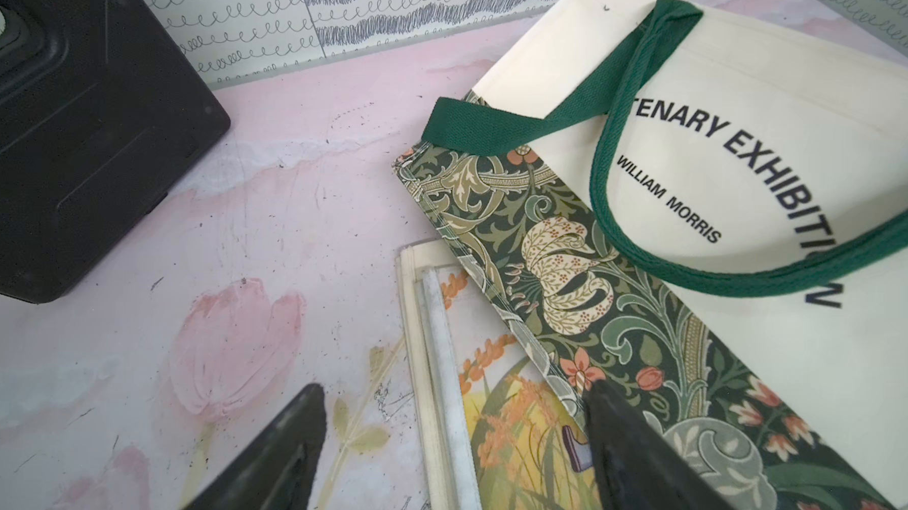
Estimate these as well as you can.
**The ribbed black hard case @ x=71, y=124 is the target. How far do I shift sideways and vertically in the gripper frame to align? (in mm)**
It's 309 mm left and 21 mm up in the gripper's frame.

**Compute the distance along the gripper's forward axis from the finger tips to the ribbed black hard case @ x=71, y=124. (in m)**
Roughly 0.211 m.

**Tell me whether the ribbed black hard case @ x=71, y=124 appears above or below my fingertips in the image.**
The ribbed black hard case @ x=71, y=124 appears above the fingertips in the image.

